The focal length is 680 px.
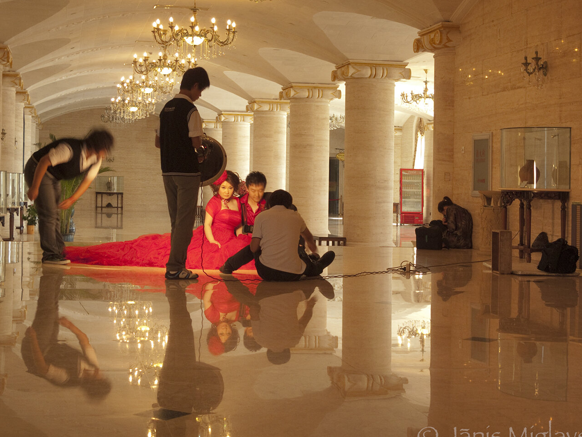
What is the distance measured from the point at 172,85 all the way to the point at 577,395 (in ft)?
53.6

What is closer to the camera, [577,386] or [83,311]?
[577,386]

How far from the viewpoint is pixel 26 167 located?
7228mm

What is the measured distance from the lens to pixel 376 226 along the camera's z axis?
15777mm

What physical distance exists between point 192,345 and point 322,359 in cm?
69

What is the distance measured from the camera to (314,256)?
6.77 m

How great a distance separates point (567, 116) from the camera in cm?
911

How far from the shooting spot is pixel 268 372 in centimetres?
307

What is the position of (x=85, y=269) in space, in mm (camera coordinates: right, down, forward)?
(-2091, 523, 6899)

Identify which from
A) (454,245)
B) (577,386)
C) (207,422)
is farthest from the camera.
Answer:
(454,245)

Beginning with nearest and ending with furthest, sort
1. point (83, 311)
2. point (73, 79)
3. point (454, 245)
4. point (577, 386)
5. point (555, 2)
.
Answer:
1. point (577, 386)
2. point (83, 311)
3. point (555, 2)
4. point (454, 245)
5. point (73, 79)

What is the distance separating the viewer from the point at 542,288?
6.23 m

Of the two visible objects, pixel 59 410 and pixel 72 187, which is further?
pixel 72 187

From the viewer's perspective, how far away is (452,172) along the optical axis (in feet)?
40.1

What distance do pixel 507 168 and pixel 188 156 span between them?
5507 millimetres

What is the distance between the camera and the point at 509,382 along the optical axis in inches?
117

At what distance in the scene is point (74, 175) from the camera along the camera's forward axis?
23.5 ft

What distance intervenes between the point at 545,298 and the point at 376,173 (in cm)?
1029

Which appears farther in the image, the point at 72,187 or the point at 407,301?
the point at 72,187

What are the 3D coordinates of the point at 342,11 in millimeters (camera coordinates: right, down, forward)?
(1021, -4137, 13562)

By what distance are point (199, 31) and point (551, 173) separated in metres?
7.40

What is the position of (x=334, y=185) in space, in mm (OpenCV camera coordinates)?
(2406, -1819, 37360)

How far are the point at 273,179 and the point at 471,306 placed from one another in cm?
1848
